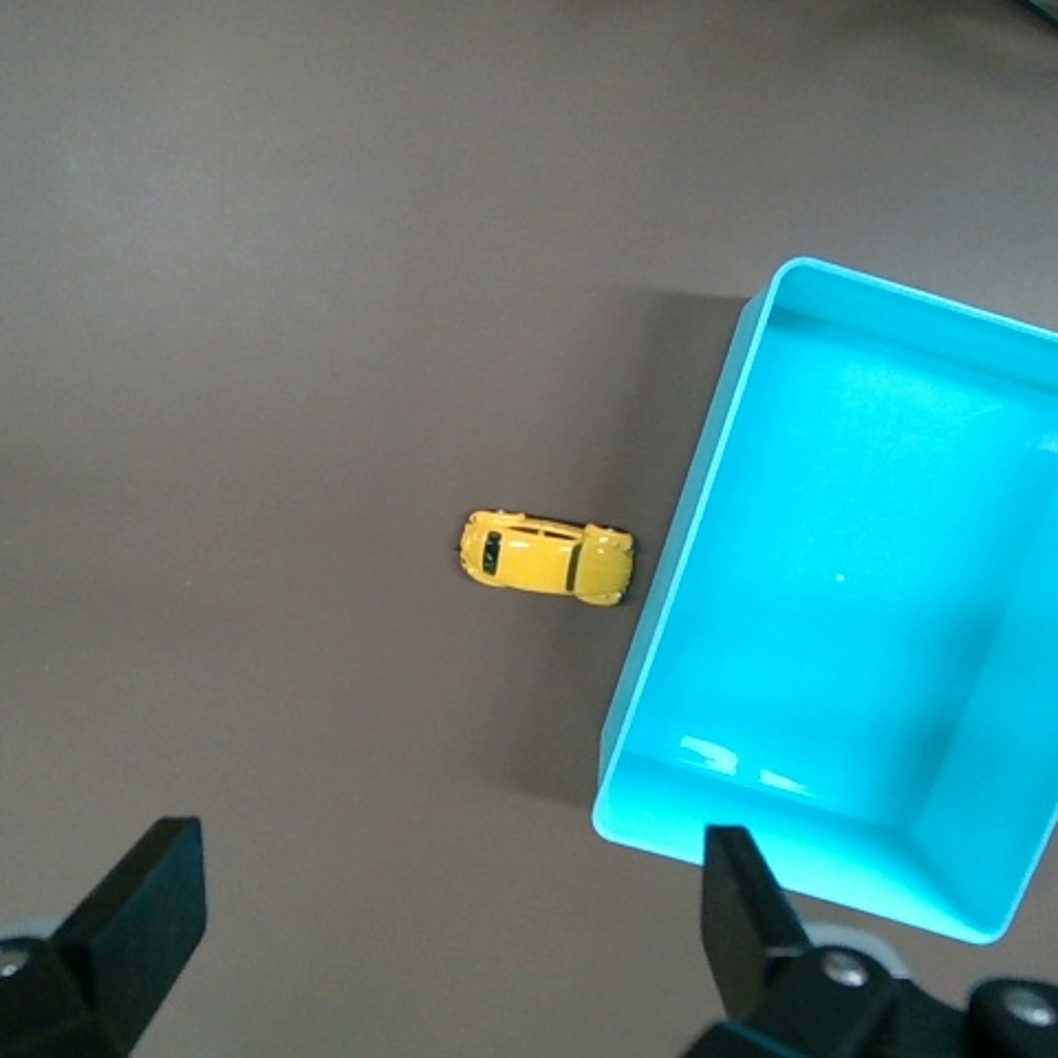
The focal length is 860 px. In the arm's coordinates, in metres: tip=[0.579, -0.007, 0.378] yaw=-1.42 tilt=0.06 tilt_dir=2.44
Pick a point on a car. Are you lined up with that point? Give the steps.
Car: pixel (547, 560)
Where the gripper would land: (519, 542)
Error right in the image ~ 0.017 m
Error up in the image ~ -0.011 m
Image right, in the arm's axes = (cos(yaw), sin(yaw)) = (cos(-1.42), sin(-1.42)) = (0.150, -0.989)
Image up, in the arm's axes = (-sin(yaw), cos(yaw)) = (0.989, 0.150)
Move = error right * image right + error up * image up = 0.017 * (0.150, -0.989) + (-0.011) * (0.989, 0.150) = (-0.008, -0.018) m
New position = tip + move = (0.579, -0.007) + (-0.008, -0.018) = (0.571, -0.025) m
Distance to move = sqrt((-0.008)**2 + (-0.018)**2) = 0.01970 m
Lined up (within 0.02 m)? 0.01970 < 0.02, so yes
